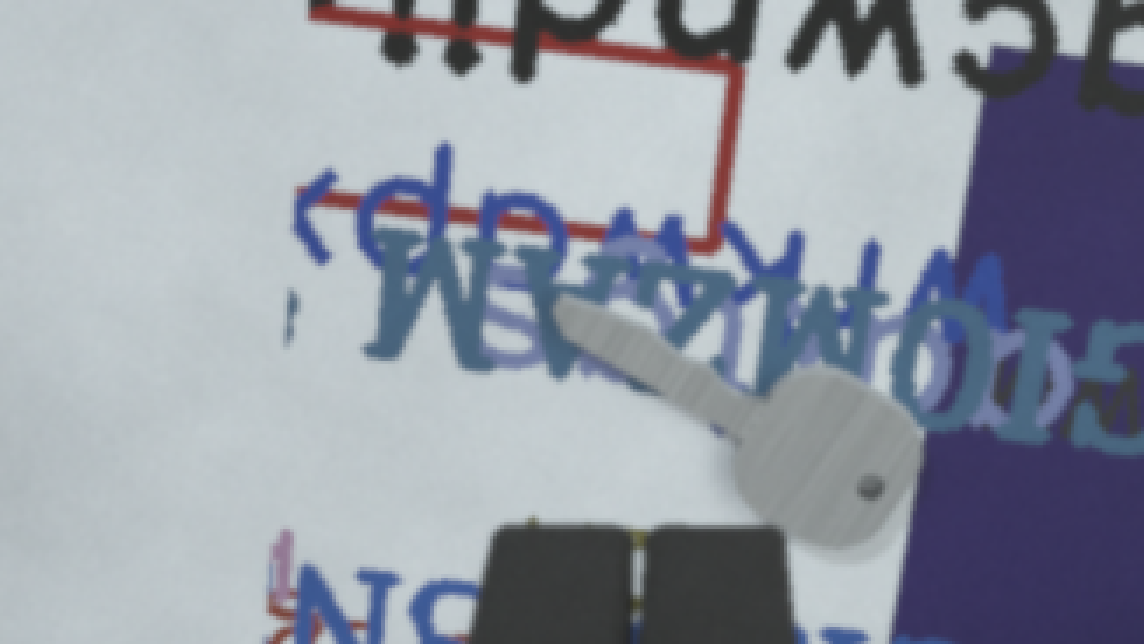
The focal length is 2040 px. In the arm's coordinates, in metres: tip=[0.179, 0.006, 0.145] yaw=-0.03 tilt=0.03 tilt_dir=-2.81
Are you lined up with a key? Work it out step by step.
Key: at (778, 432)
Going straight down, the gripper lands at: (688, 182)
Error right in the image ~ 0.012 m
Error up in the image ~ -0.035 m
Image right, in the arm's axes = (cos(yaw), sin(yaw)) = (cos(-0.03), sin(-0.03)) = (1.000, -0.030)
Image up, in the arm's axes = (-sin(yaw), cos(yaw)) = (0.030, 1.000)
Move = error right * image right + error up * image up = 0.012 * (1.000, -0.030) + (-0.035) * (0.030, 1.000) = (0.011, -0.035) m
New position = tip + move = (0.179, 0.006) + (0.011, -0.035) = (0.190, -0.029) m
Distance to move = sqrt(0.011**2 + (-0.035)**2) = 0.037 m
Lined up (within 0.02 m)? 0.037 >= 0.02, so no
